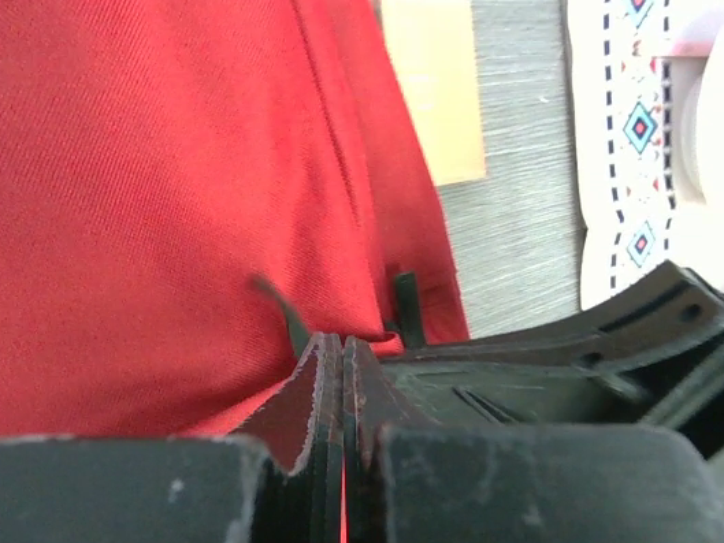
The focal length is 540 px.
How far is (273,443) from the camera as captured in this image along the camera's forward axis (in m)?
0.074

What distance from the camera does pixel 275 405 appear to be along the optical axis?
0.302ft

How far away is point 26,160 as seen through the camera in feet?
0.474

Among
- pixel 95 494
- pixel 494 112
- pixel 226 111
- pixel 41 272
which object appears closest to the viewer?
pixel 95 494

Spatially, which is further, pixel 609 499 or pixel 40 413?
pixel 40 413

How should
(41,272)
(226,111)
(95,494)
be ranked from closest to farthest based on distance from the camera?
(95,494), (41,272), (226,111)

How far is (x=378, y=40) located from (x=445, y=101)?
110 mm

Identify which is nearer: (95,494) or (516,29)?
(95,494)

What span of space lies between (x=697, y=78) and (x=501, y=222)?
0.259 m

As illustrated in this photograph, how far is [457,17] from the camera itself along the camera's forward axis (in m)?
0.323

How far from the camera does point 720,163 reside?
458mm

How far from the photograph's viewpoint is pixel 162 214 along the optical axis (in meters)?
0.170

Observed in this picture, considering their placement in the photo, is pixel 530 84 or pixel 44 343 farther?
pixel 530 84

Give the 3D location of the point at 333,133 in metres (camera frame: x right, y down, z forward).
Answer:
(-0.011, -0.054, 0.212)

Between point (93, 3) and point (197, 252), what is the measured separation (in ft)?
0.254

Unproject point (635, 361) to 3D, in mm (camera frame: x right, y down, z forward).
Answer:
(84, 28, 165)

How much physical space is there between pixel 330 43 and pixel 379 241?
81mm

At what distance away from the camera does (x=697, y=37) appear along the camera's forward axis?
18.16 inches

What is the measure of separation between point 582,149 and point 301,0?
283mm

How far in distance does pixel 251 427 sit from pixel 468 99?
28.8 centimetres

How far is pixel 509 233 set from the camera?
376mm

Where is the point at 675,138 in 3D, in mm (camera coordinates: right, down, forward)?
(269, -114, 464)

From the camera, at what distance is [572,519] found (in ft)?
0.100
